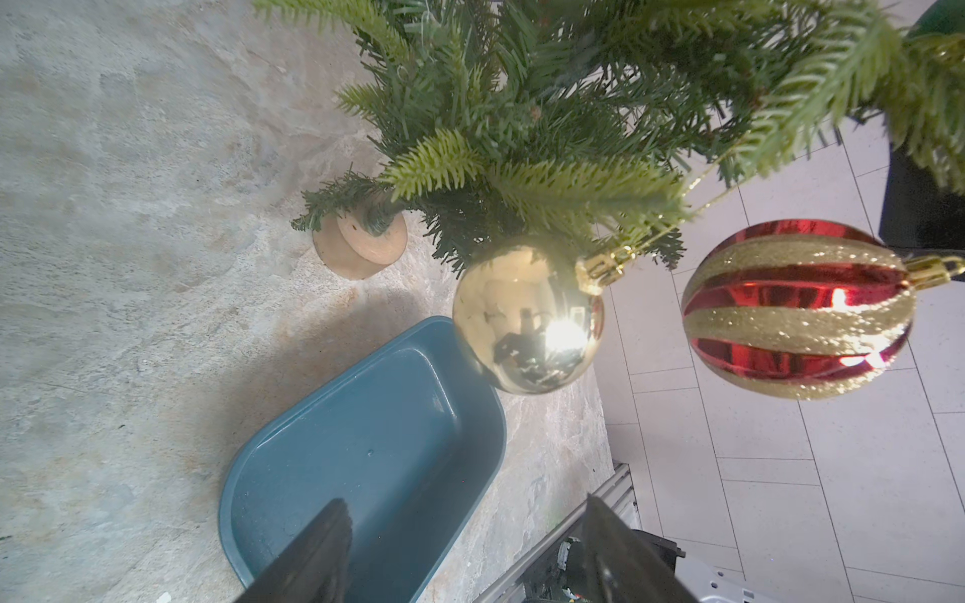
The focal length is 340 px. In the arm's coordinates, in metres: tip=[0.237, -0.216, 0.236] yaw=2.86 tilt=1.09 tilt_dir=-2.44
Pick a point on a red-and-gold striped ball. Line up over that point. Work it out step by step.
Red-and-gold striped ball: pixel (799, 300)
Spot straight below the gripper: (240, 476)
Gap right in the picture: about 0.104 m
Gap up in the picture: about 0.066 m
Picture right, in the arm's axes = (cos(yaw), sin(yaw)) = (cos(2.86), sin(2.86)) = (-0.961, 0.278)
Picture up, in the arm's axes = (-sin(yaw), cos(yaw)) = (-0.278, -0.961)
Move = gap right * picture right + gap up * picture up = 0.104 * (-0.961, 0.278) + 0.066 * (-0.278, -0.961) = (-0.118, -0.035) m
New position = tip + move = (0.237, -0.216) + (-0.118, -0.035) = (0.119, -0.251) m
Distance to move = sqrt((-0.118)^2 + (-0.035)^2) = 0.123 m
Lined up already (within 0.02 m)? 0.123 >= 0.02, so no
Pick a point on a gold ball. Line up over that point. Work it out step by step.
Gold ball: pixel (527, 312)
Spot straight below the gripper: (240, 476)
Gap right in the picture: about 0.012 m
Gap up in the picture: about 0.053 m
Picture right, in the arm's axes = (cos(yaw), sin(yaw)) = (cos(2.86), sin(2.86)) = (-0.961, 0.278)
Picture up, in the arm's axes = (-sin(yaw), cos(yaw)) = (-0.278, -0.961)
Move = gap right * picture right + gap up * picture up = 0.012 * (-0.961, 0.278) + 0.053 * (-0.278, -0.961) = (-0.026, -0.048) m
New position = tip + move = (0.237, -0.216) + (-0.026, -0.048) = (0.211, -0.264) m
Distance to move = sqrt((-0.026)^2 + (-0.048)^2) = 0.055 m
Lined up already (within 0.02 m)? 0.055 >= 0.02, so no
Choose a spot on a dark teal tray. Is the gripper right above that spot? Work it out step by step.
Dark teal tray: pixel (393, 440)
Spot straight below the gripper: (240, 476)
Gap right in the picture: about 0.127 m
Gap up in the picture: about 0.024 m
Picture right, in the arm's axes = (cos(yaw), sin(yaw)) = (cos(2.86), sin(2.86)) = (-0.961, 0.278)
Picture up, in the arm's axes = (-sin(yaw), cos(yaw)) = (-0.278, -0.961)
Move = gap right * picture right + gap up * picture up = 0.127 * (-0.961, 0.278) + 0.024 * (-0.278, -0.961) = (-0.129, 0.012) m
New position = tip + move = (0.237, -0.216) + (-0.129, 0.012) = (0.108, -0.204) m
Distance to move = sqrt((-0.129)^2 + 0.012^2) = 0.130 m
Lined up (within 0.02 m)? 0.130 >= 0.02, so no
